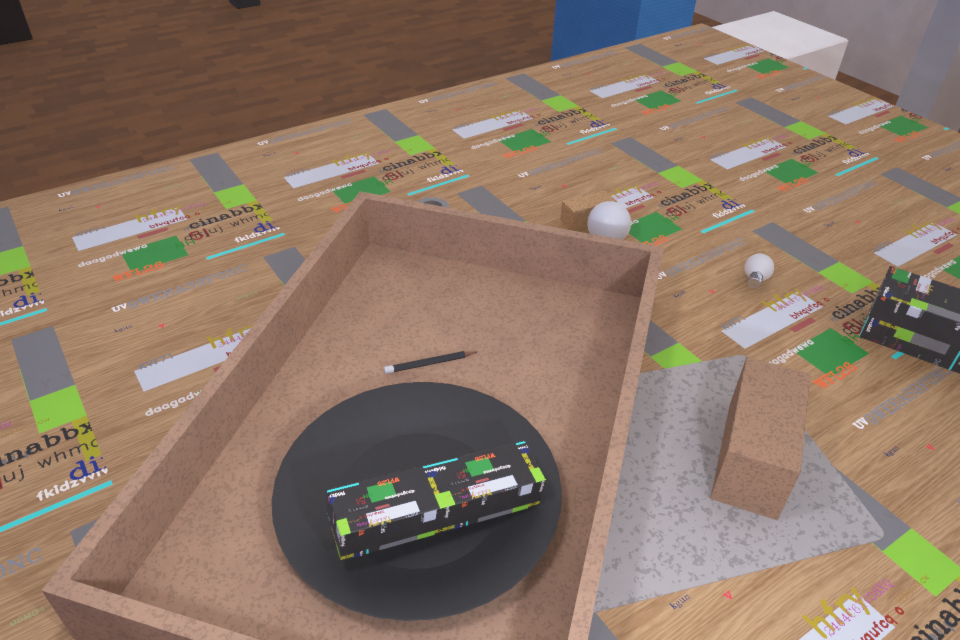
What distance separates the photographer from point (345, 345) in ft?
2.919

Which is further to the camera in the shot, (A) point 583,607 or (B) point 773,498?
(B) point 773,498

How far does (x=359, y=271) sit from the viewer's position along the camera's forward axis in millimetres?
997

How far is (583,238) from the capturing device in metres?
0.941

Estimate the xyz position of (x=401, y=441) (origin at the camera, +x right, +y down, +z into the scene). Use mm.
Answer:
(-80, 124, 778)

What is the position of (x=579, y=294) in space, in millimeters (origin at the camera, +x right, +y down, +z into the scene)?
(127, -32, 973)

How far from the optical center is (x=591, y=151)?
4.149 feet

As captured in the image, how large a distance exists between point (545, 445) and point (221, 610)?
12.88 inches

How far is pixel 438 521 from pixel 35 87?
2963 millimetres

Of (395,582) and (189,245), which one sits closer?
(395,582)

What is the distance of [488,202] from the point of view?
1138 mm

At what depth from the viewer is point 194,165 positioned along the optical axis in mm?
1197

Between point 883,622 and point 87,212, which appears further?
point 87,212

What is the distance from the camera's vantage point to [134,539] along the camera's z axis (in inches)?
25.64

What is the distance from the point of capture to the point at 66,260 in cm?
100.4

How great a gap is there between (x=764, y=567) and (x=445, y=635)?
0.958 feet

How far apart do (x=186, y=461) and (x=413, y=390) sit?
23.4cm
